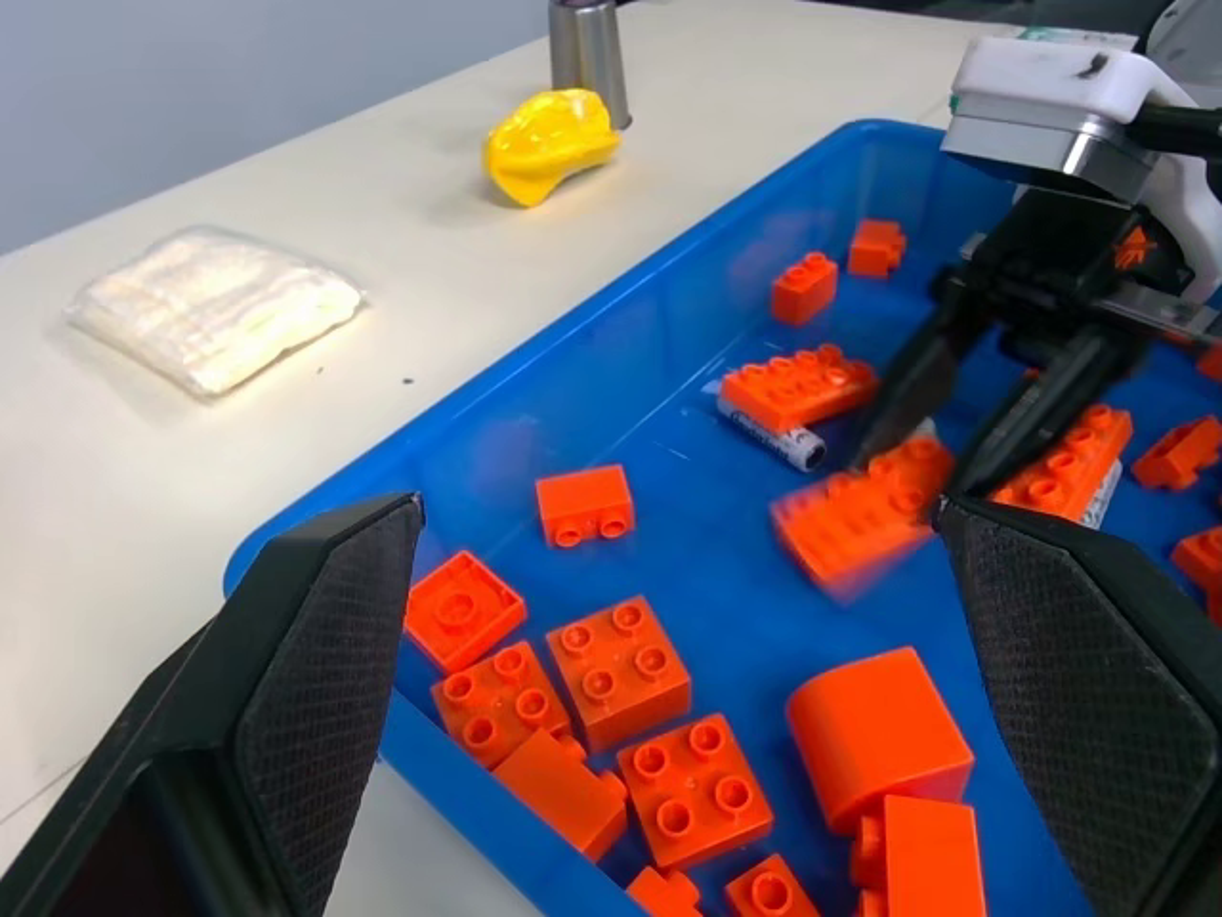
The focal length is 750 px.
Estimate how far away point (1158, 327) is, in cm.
19.9
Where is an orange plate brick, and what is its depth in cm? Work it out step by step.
Location: (625, 677)
Edges: (597, 612), (646, 728)
Apparent span = √((646 - 597)² + (728 - 612)²) = 126 px
Actual span ≈ 3.4 cm
Distance = focal length · actual span / apparent span = 750 · 3.4 / 126 = 20.2 cm
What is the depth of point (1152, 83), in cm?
16.4
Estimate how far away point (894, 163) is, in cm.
35.5
